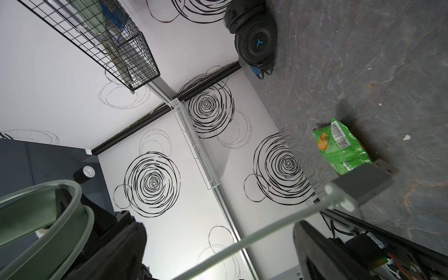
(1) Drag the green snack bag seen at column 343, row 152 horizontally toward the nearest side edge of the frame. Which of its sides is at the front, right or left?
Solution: right
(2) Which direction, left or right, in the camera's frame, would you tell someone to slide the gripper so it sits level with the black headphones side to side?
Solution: right
